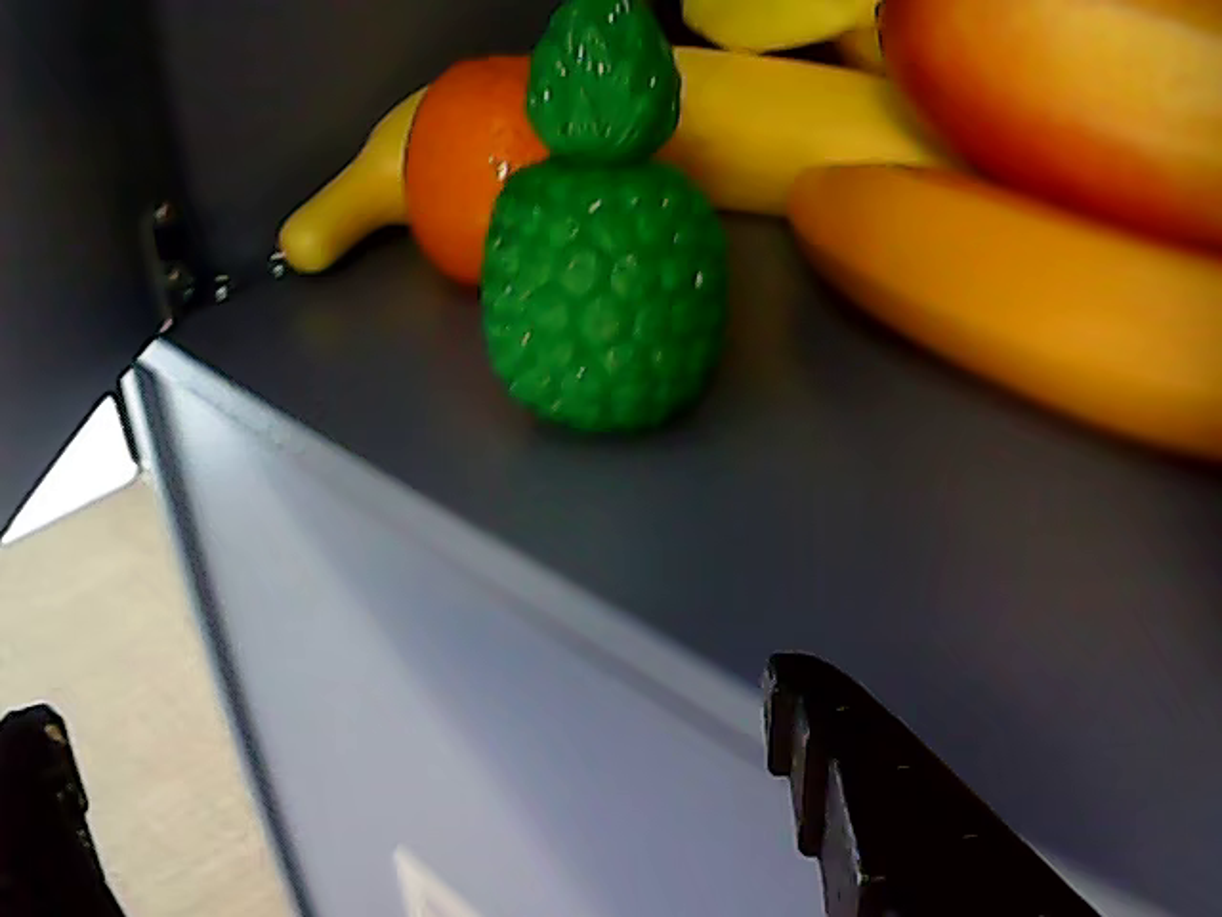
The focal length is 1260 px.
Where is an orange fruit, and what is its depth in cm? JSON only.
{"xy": [457, 165], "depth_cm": 24.0}
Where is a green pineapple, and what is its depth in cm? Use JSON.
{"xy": [602, 285], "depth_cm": 18.5}
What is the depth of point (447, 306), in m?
0.26
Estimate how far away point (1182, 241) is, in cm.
18.7
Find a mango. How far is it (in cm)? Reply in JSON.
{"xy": [1068, 94], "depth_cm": 18.5}
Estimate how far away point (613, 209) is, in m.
0.18
